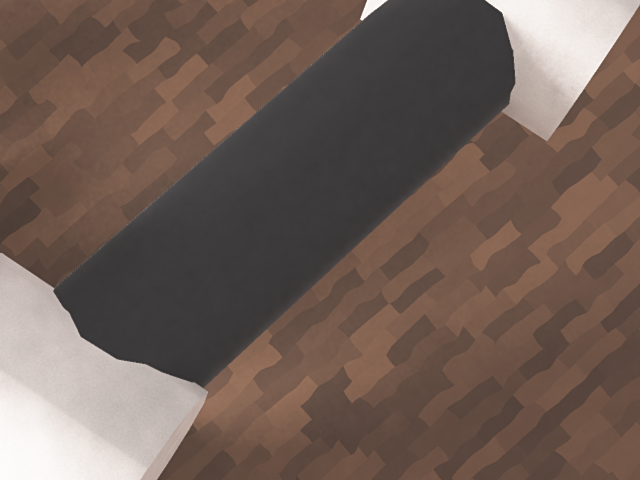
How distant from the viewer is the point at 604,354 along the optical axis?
1.163m

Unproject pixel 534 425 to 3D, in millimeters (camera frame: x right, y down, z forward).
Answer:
(140, 121, 1157)

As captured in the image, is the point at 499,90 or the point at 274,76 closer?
the point at 499,90

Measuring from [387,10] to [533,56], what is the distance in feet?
0.252

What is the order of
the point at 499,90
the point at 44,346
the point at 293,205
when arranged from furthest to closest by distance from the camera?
the point at 499,90 > the point at 293,205 > the point at 44,346

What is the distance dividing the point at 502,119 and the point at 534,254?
93mm

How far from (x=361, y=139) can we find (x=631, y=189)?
1.243 feet

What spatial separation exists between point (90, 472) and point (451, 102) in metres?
0.258

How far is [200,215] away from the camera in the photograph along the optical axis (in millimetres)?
826

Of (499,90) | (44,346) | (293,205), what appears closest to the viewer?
(44,346)

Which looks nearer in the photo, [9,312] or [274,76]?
[9,312]

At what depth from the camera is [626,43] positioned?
3.904 feet

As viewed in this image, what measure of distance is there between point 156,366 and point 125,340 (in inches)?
0.75

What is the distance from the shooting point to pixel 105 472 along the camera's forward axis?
0.766 metres

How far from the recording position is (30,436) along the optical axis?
0.768m

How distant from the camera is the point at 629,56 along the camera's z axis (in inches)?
46.81

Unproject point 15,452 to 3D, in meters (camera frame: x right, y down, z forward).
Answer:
(-0.132, 0.092, 0.768)

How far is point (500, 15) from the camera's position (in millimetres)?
883

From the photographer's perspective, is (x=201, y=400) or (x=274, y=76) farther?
(x=274, y=76)

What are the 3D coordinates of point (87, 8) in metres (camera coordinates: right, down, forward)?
(-0.156, -0.155, 1.187)

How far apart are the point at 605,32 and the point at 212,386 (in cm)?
40.3

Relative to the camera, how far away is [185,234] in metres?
0.820

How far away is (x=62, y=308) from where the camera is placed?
0.804 metres
